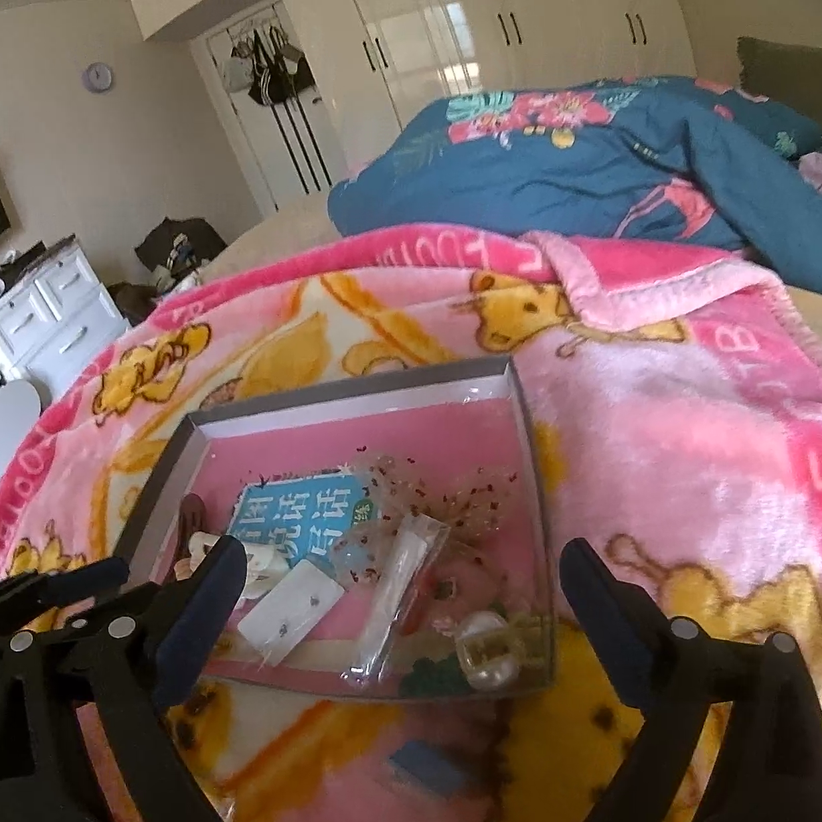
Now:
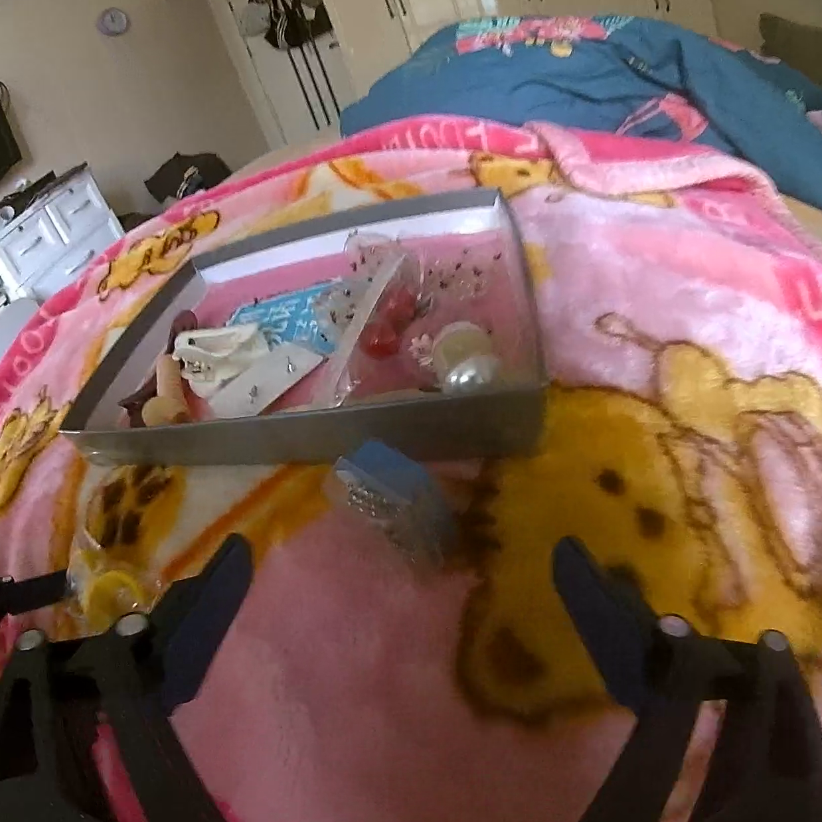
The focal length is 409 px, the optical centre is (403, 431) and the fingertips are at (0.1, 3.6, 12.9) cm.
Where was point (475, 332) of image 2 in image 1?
[497, 629]
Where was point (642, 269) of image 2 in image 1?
[656, 464]
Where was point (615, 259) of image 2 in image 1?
[630, 455]
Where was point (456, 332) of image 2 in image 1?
[479, 631]
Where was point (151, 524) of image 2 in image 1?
[205, 737]
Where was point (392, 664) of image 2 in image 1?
out of view
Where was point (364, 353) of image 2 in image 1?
[394, 635]
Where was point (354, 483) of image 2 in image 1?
[399, 775]
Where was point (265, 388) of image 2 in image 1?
[293, 623]
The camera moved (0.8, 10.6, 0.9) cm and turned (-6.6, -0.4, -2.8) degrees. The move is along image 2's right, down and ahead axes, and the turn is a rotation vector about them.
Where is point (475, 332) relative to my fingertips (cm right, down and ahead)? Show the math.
Same point in image 1: (497, 629)
Lens distortion: too large to triangulate
Estimated depth ~ 15.4 cm
Right of the camera = (x - centre x) * depth / focal length = (475 - 403) * 15.4 / 409 = 2.7 cm
Down from the camera = (y - centre y) * depth / focal length = (332 - 431) * 15.4 / 409 = -3.7 cm
Offset = (right, down, depth) - fingertips = (2.7, -3.7, 15.4) - (0.1, 3.6, 12.9) = (2.6, -7.3, 2.5) cm
Between the fingers? no
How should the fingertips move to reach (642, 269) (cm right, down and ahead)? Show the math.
Same point in image 1: (656, 464)
Lens distortion: too large to triangulate
Estimated depth ~ 21.0 cm
Right of the camera ~ 15.0 cm
Down from the camera ~ -10.2 cm
Offset = (right, down, depth) - fingertips = (15.0, -10.2, 21.0) - (0.1, 3.6, 12.9) = (14.9, -13.8, 8.1) cm
Between the fingers? no
